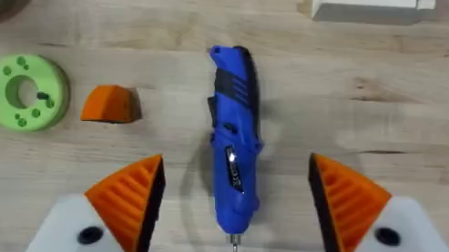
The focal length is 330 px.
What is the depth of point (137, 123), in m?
0.392
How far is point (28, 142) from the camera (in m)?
0.396
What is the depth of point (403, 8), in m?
0.335
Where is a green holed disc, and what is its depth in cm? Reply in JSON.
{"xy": [20, 67], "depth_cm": 37.2}
